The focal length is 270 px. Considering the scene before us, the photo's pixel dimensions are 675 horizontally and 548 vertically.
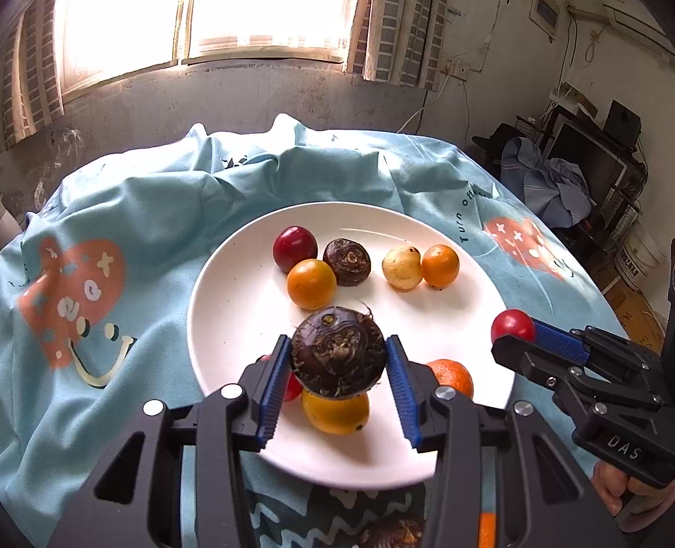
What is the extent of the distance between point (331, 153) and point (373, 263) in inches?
5.87

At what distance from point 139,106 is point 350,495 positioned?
106.7cm

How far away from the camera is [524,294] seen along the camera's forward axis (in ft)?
0.80

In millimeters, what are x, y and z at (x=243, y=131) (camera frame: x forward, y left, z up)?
(825, 334, 504)

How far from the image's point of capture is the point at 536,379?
9.9cm

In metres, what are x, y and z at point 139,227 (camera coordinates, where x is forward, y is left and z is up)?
(0.203, 0.187, 0.043)

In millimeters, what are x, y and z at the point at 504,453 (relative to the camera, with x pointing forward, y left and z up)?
(57, -50, -55)

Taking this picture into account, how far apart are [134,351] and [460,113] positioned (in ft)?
4.37

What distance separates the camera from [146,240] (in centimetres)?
20.8

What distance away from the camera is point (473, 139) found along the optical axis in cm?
102.2

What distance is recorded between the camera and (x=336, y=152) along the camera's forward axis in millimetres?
309

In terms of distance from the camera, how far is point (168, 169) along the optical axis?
0.33 metres

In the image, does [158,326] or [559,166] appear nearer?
[158,326]

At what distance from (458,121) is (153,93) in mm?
1227

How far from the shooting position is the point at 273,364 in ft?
0.31

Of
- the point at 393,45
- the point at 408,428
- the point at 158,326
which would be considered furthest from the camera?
the point at 393,45

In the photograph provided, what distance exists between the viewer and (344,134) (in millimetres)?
479

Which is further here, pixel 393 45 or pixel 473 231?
pixel 393 45

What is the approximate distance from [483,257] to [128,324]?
15.04 inches

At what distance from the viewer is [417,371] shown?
0.09 metres

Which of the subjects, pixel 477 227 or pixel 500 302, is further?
pixel 477 227

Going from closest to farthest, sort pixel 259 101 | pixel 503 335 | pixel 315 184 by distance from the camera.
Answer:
pixel 503 335
pixel 315 184
pixel 259 101

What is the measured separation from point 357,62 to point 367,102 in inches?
8.82
